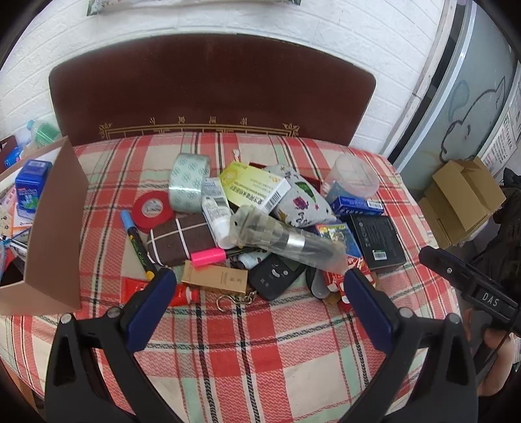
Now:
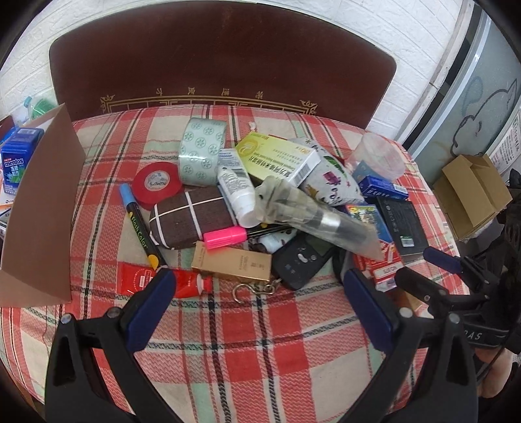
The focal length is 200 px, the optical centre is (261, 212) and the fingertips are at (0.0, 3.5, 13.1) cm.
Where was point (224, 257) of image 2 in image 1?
[208, 273]
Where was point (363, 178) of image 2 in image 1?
[335, 198]
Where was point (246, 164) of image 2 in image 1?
[227, 192]
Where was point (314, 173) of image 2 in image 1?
[284, 199]
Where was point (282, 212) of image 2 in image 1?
[252, 236]
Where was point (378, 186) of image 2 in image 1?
[350, 206]
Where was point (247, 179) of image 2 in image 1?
[226, 207]
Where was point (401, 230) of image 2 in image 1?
[373, 244]
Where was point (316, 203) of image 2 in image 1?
[284, 227]
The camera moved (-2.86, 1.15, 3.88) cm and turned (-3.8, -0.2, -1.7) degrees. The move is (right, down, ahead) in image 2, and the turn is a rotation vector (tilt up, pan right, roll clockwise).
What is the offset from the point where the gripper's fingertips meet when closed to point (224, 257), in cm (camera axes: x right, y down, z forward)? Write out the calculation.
Match in image 1: (208, 273)
Lens distortion: too large to triangulate
Depth by eye ~ 19.5 cm
Right of the camera ~ -3.7 cm
Down from the camera ~ 4.6 cm
From the fingertips = (right, down, depth) - fingertips = (-3.7, 4.6, 19.5) - (0.0, 3.5, 13.1) = (-3.7, 1.1, 6.4) cm
If I closed now, would that point be between the fingertips? no
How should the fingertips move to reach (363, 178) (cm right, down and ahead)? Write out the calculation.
Match in image 1: (335, 198)
Lens distortion: too large to triangulate
Depth by eye ~ 26.5 cm
Right of the camera ~ 15.1 cm
Down from the camera ~ -5.0 cm
From the fingertips = (right, down, depth) - fingertips = (15.1, -5.0, 26.5) - (0.0, 3.5, 13.1) = (15.1, -8.5, 13.4) cm
If I closed now, would that point be between the fingertips? no
